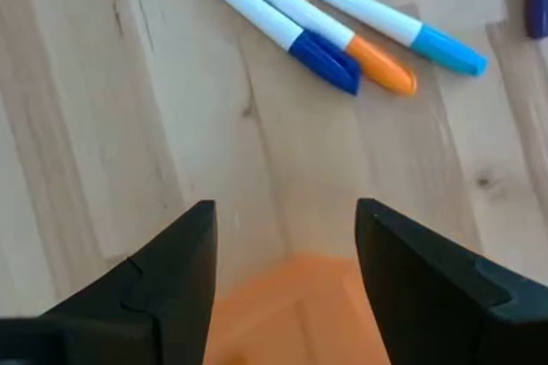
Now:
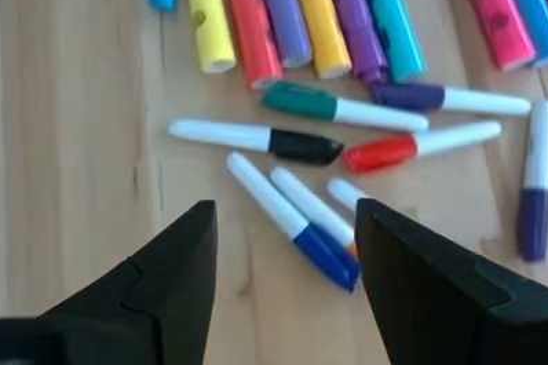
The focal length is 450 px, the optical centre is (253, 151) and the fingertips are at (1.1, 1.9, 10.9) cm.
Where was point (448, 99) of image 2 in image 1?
out of view
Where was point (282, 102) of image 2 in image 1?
out of view
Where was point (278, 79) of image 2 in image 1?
out of view
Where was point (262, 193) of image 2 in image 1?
[250, 8]
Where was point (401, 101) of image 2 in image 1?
out of view
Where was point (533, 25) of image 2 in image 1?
out of view
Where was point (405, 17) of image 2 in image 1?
out of view
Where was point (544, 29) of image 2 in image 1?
out of view
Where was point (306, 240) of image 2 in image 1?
[302, 48]
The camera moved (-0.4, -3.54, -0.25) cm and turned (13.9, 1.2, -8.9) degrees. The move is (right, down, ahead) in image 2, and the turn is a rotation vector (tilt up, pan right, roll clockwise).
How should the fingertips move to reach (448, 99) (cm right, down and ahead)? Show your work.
Match in image 1: out of view, so can't triangulate
Estimated depth ≈ 23.7 cm
Right of the camera = (x - centre x) * depth / focal length = (448 - 253) * 23.7 / 450 = 10.3 cm
Down from the camera = (y - centre y) * depth / focal length = (99 - 151) * 23.7 / 450 = -2.7 cm
From the fingertips = (right, down, depth) - fingertips = (10.3, -2.7, 23.7) - (1.1, 1.9, 10.9) = (9.2, -4.6, 12.8) cm
If I closed now, would that point be between the fingertips? no
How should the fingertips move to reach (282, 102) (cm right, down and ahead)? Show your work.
Match in image 1: out of view, so can't triangulate
Estimated depth ≈ 22.8 cm
Right of the camera = (x - centre x) * depth / focal length = (282 - 253) * 22.8 / 450 = 1.5 cm
Down from the camera = (y - centre y) * depth / focal length = (102 - 151) * 22.8 / 450 = -2.5 cm
From the fingertips = (right, down, depth) - fingertips = (1.5, -2.5, 22.8) - (1.1, 1.9, 10.9) = (0.4, -4.4, 11.9) cm
If I closed now, would that point be between the fingertips? no
